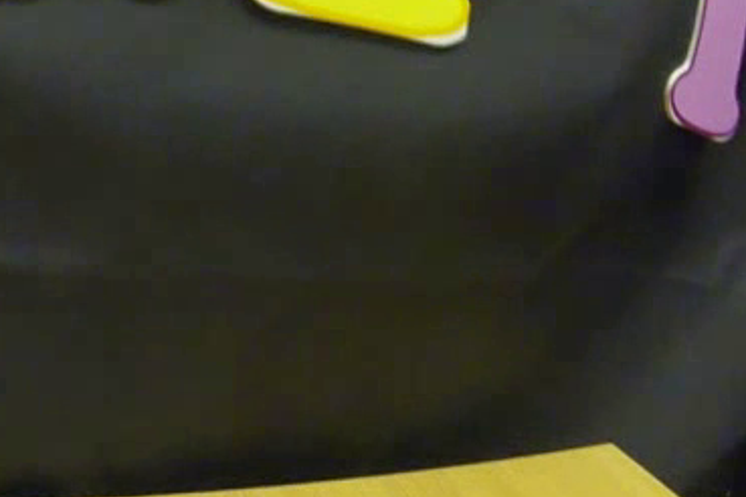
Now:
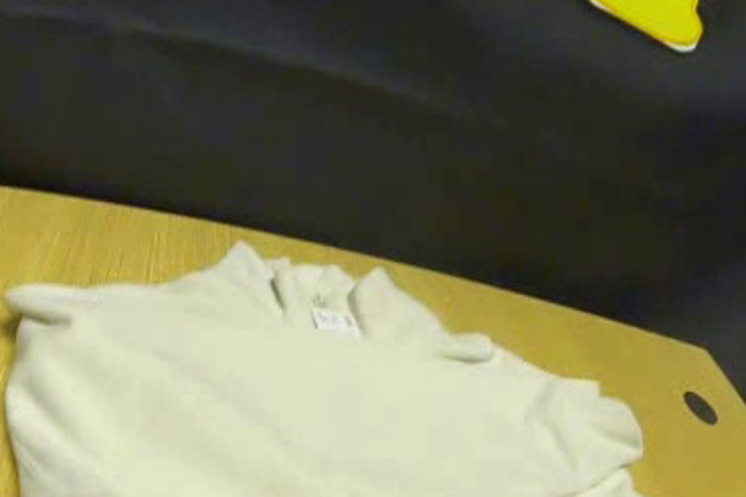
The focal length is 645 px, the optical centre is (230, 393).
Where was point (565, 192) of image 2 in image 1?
[329, 323]
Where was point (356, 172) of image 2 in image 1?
out of view
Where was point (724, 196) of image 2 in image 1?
[580, 244]
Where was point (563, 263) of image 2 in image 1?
[372, 424]
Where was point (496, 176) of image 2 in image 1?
[208, 333]
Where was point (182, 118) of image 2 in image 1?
out of view
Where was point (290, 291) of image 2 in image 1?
out of view
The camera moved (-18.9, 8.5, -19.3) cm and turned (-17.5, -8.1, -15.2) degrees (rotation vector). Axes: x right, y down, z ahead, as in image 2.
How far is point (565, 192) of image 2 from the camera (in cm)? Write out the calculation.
Same point in image 1: (329, 323)
Lens distortion: too large to triangulate
Depth ≈ 55.5 cm
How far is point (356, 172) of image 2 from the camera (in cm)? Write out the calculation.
Same point in image 1: out of view, so can't triangulate
Depth ≈ 55.3 cm
